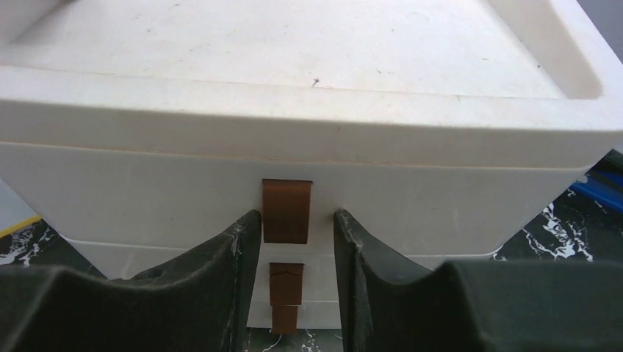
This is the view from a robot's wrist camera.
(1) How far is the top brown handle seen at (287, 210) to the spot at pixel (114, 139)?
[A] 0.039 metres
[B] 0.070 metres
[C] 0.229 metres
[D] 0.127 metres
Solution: [B] 0.070 metres
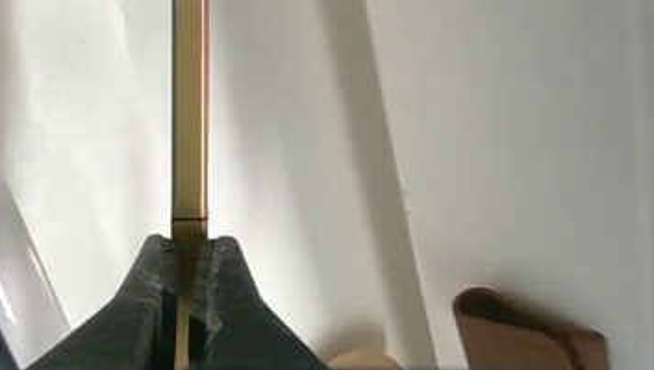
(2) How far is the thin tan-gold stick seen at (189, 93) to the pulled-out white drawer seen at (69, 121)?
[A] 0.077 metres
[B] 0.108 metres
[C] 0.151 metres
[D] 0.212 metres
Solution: [B] 0.108 metres
